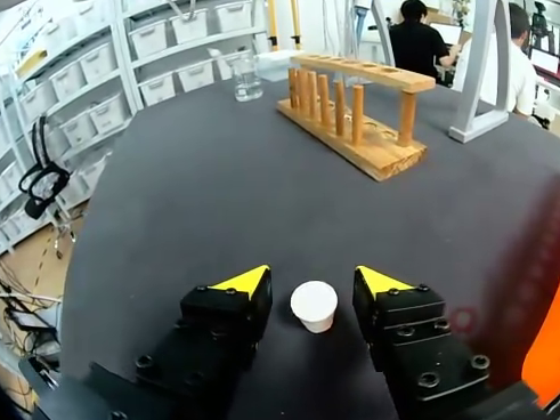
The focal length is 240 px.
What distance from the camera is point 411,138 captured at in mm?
199

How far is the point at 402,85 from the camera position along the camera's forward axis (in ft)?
0.51

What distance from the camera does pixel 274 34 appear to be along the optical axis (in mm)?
1484

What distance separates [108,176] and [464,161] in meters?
0.48

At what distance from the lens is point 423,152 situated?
0.656 ft

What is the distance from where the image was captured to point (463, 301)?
4.00 inches

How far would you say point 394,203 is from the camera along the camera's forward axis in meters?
0.17

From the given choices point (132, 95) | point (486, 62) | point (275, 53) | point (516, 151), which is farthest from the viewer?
point (132, 95)

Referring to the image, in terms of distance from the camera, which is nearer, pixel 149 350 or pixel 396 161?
pixel 149 350

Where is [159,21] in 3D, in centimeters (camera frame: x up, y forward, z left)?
(158.0, 143.3, 115.8)

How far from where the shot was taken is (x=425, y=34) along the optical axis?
1059 mm

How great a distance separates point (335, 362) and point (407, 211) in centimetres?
12.0

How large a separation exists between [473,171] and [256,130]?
27.4 cm

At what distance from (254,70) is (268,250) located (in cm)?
38.7

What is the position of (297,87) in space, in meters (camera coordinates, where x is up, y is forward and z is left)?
(0.169, 0.303, -0.020)

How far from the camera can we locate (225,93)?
1.760ft

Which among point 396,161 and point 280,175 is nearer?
point 396,161

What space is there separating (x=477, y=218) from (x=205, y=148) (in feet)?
1.02

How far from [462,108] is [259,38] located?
2249 mm

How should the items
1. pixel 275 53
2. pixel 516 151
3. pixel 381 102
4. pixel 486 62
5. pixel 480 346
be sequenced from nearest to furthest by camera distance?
1. pixel 480 346
2. pixel 486 62
3. pixel 516 151
4. pixel 381 102
5. pixel 275 53

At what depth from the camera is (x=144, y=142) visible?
0.39 meters

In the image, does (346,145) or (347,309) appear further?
(346,145)

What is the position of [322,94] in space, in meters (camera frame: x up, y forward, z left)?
(0.129, 0.243, -0.045)
